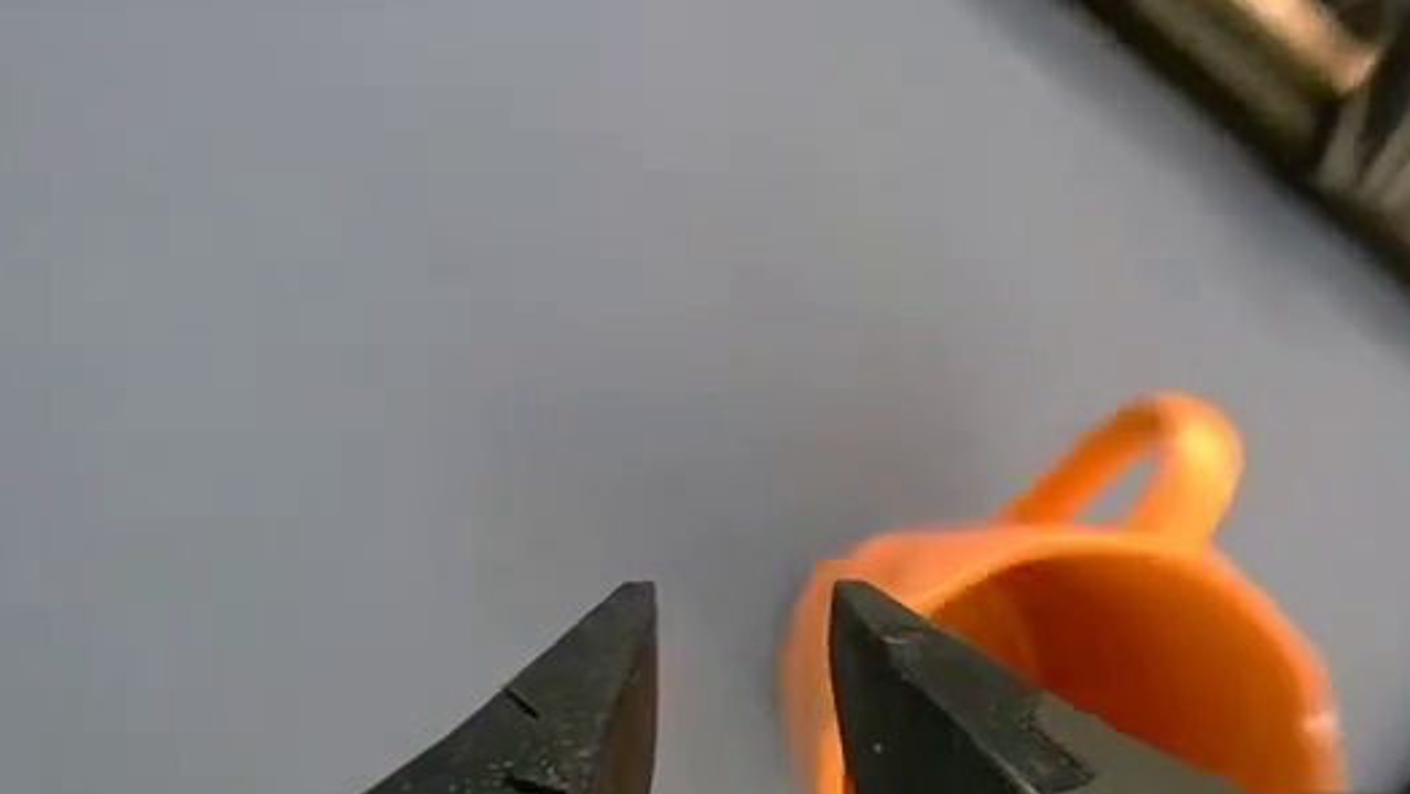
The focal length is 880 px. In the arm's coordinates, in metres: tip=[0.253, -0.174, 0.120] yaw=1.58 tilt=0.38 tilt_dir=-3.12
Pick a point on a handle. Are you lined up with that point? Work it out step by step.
Handle: at (1204, 480)
Where the gripper would land: (730, 564)
Error right in the image ~ 0.090 m
Error up in the image ~ 0.021 m
Image right, in the arm's axes = (cos(yaw), sin(yaw)) = (cos(1.58), sin(1.58)) = (-0.009, 1.000)
Image up, in the arm's axes = (-sin(yaw), cos(yaw)) = (-1.000, -0.009)
Move = error right * image right + error up * image up = 0.090 * (-0.009, 1.000) + 0.021 * (-1.000, -0.009) = (-0.022, 0.090) m
Goal = tip + move = (0.253, -0.174) + (-0.022, 0.090) = (0.231, -0.084) m
Length of the move = sqrt((-0.022)**2 + 0.090**2) = 0.093 m
Lined up (within 0.02 m)? 0.093 >= 0.02, so no
